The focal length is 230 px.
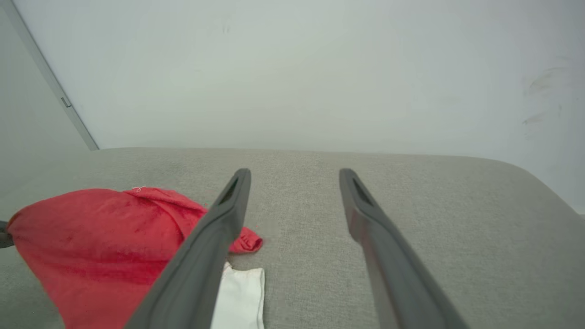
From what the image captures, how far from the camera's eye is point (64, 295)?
22.0 cm

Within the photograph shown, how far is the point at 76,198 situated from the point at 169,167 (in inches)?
8.51

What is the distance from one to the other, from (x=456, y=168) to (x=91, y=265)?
1.843ft

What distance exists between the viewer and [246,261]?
269mm

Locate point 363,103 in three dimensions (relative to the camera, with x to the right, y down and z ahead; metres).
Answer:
(0.184, -0.152, 0.573)

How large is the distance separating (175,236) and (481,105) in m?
0.686

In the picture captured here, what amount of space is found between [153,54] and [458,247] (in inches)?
31.49

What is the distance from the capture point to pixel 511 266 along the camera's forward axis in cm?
24.0

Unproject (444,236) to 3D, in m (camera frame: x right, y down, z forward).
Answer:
(0.195, 0.095, 0.279)

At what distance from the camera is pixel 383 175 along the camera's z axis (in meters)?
0.393

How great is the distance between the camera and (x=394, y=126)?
0.589m

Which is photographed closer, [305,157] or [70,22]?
[305,157]

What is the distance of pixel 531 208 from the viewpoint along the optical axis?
312 mm

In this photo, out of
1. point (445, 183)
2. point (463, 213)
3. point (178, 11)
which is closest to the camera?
point (463, 213)

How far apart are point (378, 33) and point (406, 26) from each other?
0.192 feet

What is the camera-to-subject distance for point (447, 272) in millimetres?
241

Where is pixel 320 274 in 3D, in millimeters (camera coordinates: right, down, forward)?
(32, 126, 248)

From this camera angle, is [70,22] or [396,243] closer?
[396,243]

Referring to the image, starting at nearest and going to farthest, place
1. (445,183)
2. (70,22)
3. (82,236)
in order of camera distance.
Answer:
(82,236) < (445,183) < (70,22)

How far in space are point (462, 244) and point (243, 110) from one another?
57.7 cm

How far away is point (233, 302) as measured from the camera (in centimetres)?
23.1

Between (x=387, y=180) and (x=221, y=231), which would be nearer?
(x=221, y=231)

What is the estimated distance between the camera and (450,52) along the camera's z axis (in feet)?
1.577
